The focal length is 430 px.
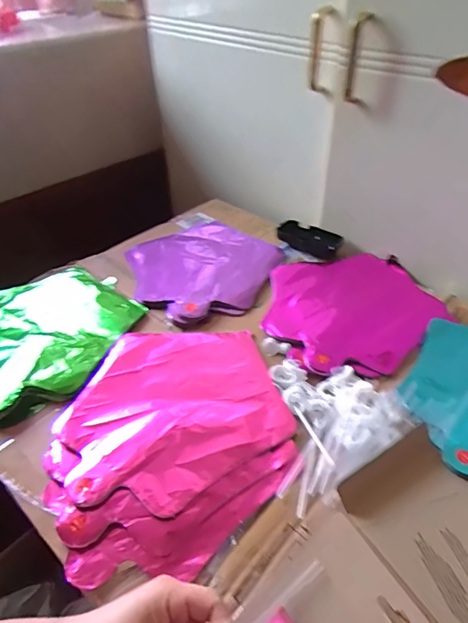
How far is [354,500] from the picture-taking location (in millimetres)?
384

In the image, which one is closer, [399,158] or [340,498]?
[340,498]

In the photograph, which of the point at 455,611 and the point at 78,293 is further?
the point at 78,293

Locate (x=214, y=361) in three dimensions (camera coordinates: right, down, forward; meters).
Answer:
(-0.024, 0.062, 0.522)

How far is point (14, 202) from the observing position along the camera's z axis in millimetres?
956

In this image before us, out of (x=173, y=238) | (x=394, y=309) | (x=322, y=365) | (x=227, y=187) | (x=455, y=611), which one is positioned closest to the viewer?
(x=455, y=611)

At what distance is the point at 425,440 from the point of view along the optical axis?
41.5 centimetres

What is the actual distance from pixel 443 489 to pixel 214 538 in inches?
8.40

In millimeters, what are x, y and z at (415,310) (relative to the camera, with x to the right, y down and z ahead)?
(247, -1, 585)

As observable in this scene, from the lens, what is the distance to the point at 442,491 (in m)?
0.394

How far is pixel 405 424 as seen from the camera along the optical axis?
44.2 centimetres

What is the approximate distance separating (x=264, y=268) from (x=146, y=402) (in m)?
0.303

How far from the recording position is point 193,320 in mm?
587

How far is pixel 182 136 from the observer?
3.701ft

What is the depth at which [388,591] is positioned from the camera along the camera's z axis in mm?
224

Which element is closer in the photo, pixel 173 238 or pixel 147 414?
pixel 147 414

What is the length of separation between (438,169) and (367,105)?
0.135 metres

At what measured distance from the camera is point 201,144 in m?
1.147

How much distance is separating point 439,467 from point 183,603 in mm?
263

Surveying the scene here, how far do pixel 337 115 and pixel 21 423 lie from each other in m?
0.598

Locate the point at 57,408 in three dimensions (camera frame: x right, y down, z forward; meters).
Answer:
(-0.198, 0.109, 0.482)

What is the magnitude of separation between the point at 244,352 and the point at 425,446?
224 millimetres

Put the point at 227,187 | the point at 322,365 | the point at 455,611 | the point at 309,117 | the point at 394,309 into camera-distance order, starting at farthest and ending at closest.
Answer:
the point at 227,187 → the point at 309,117 → the point at 394,309 → the point at 322,365 → the point at 455,611
